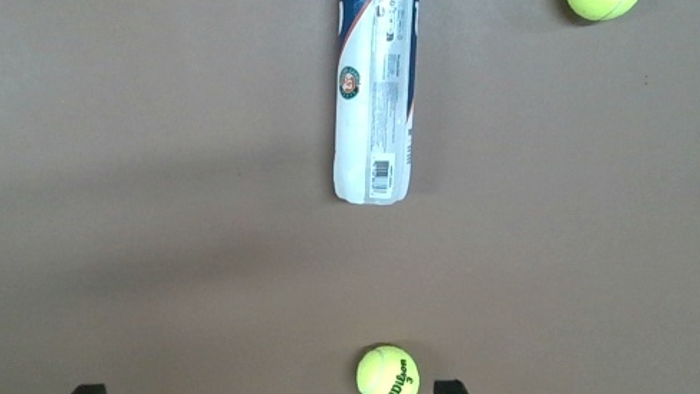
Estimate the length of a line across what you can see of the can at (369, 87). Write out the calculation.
Real size ≈ 7.0 cm
Edges: (336, 86), (412, 90)
Size in the image = √((412 − 336)² + (90 − 86)²) = 76 px
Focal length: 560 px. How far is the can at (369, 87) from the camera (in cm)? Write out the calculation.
Distance = focal length × real size / size in the image = 560 × 7.0 / 76 = 51.6 cm
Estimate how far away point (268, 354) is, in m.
0.644
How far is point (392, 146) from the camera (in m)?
0.515
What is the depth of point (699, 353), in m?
0.633
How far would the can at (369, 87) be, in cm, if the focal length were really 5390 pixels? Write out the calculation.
Distance = focal length × real size / size in the image = 5390 × 7.0 / 76 = 496.4 cm
